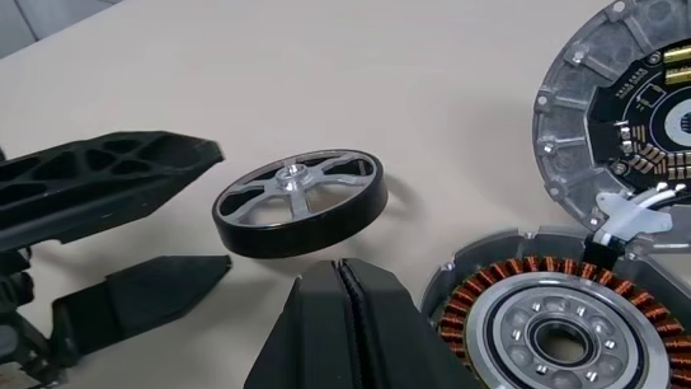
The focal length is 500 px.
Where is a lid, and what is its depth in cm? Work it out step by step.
Location: (612, 99)
Opposite edges: (612, 3), (612, 235)
Size in the image = 235 - 3 = 232 px
Physical size ≈ 7.9 cm
Distance from the camera = focal length * physical size / size in the image = 500 * 7.9 / 232 = 17.0 cm
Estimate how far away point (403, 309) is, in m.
0.074
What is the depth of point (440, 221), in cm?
24.4
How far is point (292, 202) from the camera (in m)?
0.225
